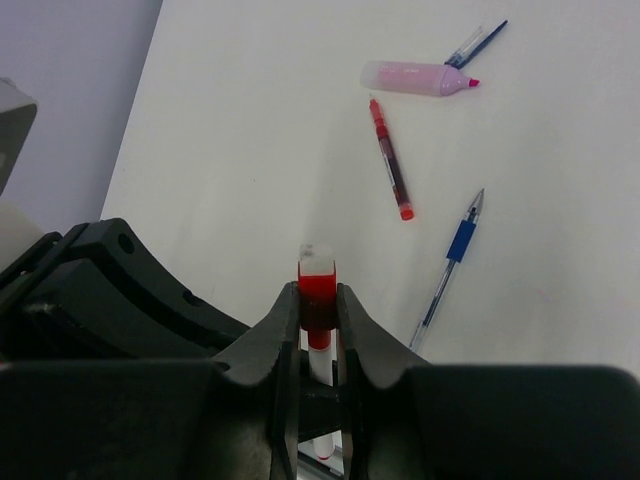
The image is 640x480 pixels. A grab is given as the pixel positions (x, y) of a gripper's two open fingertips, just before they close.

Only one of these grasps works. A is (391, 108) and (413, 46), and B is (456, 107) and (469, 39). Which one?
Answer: A

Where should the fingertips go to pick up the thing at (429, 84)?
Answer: [[404, 104], [425, 54]]

